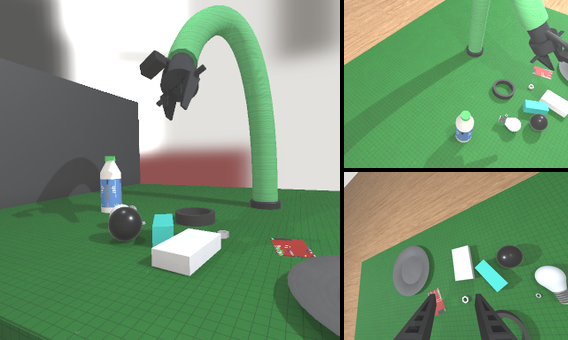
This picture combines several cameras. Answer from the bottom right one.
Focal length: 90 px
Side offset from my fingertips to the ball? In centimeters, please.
13.2 right
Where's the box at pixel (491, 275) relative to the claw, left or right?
right
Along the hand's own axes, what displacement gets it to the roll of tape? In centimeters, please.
14.9 right, 16.5 down and 9.0 forward
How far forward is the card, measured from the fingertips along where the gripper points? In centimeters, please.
19.3
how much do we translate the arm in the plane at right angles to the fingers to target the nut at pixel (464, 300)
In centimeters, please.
2.8 right and 18.5 down
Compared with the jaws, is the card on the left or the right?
left
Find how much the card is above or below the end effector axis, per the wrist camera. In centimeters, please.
22.1 down
